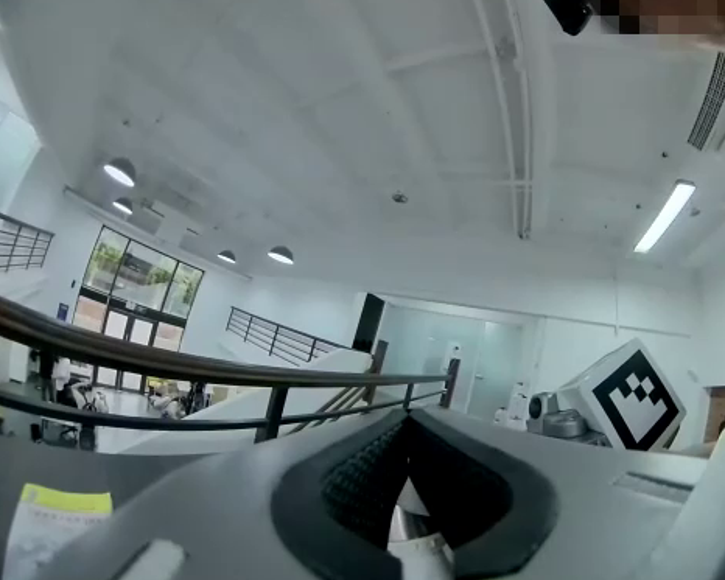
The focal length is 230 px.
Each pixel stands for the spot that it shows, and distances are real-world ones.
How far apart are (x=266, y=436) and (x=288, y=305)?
5.151m

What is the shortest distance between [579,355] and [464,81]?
369.2 centimetres

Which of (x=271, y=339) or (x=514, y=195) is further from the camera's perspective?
(x=271, y=339)

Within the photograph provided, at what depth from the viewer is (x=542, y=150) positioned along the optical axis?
1.660 metres

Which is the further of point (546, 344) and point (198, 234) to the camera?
point (198, 234)

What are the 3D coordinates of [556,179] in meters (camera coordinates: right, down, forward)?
(2.186, -1.335, 2.013)

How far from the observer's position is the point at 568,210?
2312 millimetres

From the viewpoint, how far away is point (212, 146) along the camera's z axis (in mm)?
3492

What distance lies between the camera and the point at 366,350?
5.314 m

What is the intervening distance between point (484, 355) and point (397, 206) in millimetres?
3710

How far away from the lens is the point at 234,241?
6.507m

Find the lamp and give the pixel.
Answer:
(422,571)

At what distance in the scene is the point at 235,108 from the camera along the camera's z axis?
2691 mm

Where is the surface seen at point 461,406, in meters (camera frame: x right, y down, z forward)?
(2.137, 2.642, 4.582)

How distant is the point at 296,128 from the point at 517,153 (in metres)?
2.808

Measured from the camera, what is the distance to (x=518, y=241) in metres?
3.212

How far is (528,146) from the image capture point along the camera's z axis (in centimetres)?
169.3

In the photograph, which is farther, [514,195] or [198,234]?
[198,234]
